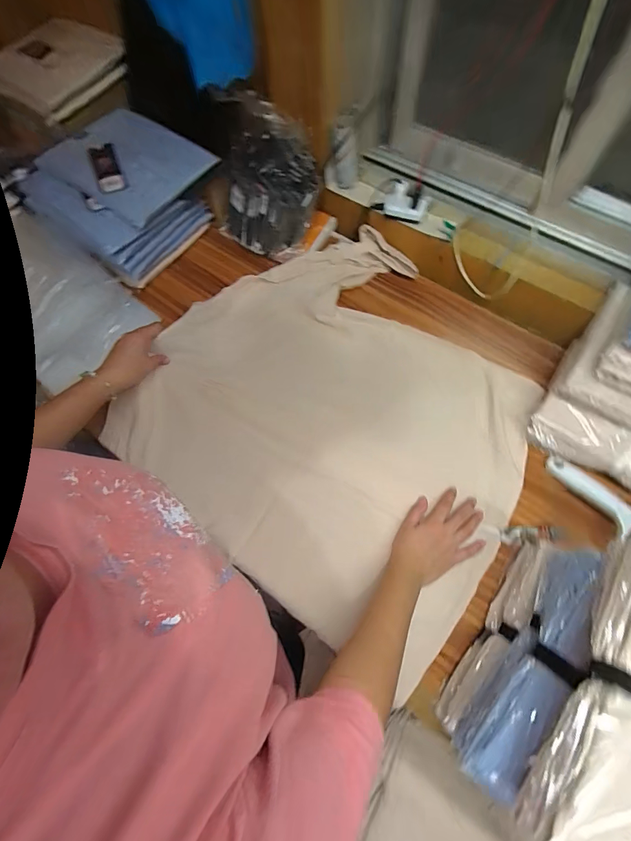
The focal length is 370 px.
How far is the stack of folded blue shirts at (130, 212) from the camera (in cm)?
71.6
